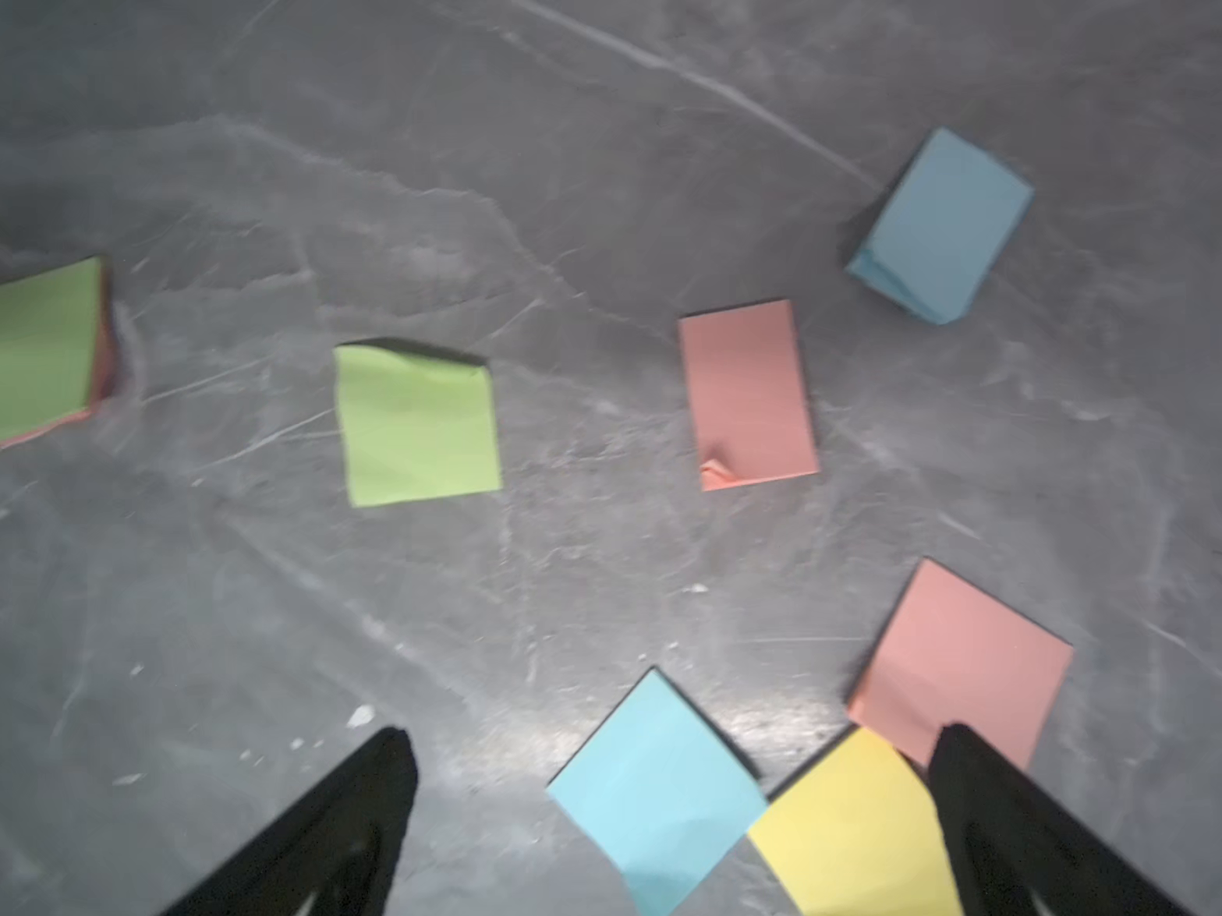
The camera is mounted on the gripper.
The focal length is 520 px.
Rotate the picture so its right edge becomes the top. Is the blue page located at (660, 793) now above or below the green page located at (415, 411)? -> Above.
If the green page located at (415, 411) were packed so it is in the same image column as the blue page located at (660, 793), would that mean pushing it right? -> Yes.
